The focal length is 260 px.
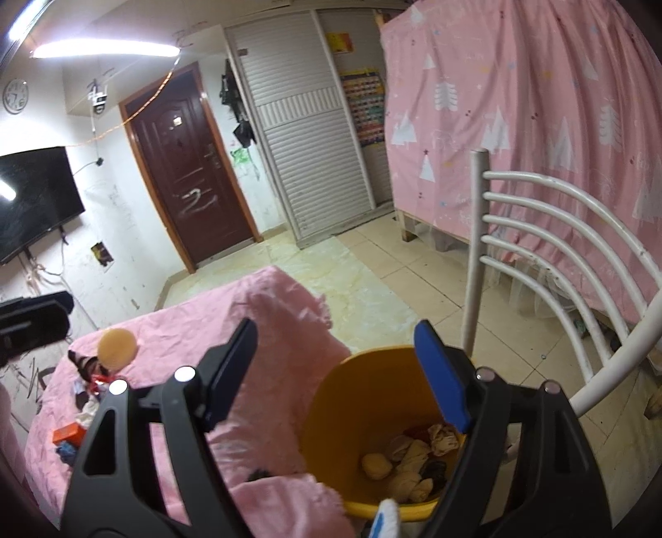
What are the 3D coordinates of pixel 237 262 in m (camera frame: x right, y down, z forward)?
(-0.937, 0.015, 2.327)

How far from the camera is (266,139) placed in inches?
66.83

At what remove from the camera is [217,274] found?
2.237 metres

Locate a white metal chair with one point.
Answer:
(549,231)

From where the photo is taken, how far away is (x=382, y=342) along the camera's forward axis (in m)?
1.119

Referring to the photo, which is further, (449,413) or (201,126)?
(201,126)

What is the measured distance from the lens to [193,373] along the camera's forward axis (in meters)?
0.066

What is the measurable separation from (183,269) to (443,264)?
250.9 cm

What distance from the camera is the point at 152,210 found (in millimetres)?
2061

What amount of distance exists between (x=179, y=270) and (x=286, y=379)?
8.861 feet

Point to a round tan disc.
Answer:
[117,349]

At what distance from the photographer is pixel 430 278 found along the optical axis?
1.387 metres

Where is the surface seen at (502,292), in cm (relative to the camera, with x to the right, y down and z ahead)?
(86.4, 16.2, 111.1)

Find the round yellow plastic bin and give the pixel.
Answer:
(331, 418)

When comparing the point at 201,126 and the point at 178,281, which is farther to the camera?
the point at 178,281

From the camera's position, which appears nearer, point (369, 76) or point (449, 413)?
point (449, 413)

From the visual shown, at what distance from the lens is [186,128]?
1926 mm

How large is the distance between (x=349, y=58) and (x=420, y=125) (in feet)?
3.682

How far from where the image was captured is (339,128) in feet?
6.060

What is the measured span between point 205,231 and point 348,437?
100.38 inches
